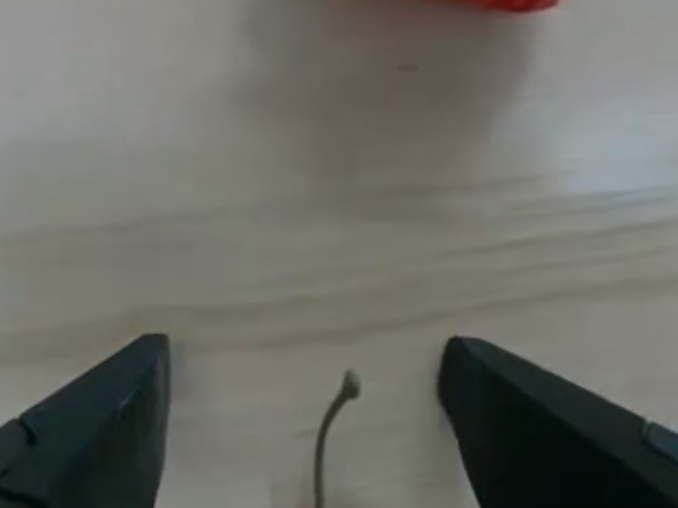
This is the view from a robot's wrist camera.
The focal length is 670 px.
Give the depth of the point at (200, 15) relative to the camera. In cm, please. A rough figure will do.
9 cm
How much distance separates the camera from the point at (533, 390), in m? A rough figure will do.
0.09 m
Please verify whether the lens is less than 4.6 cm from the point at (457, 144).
no
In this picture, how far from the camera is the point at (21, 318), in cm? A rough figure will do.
10 cm
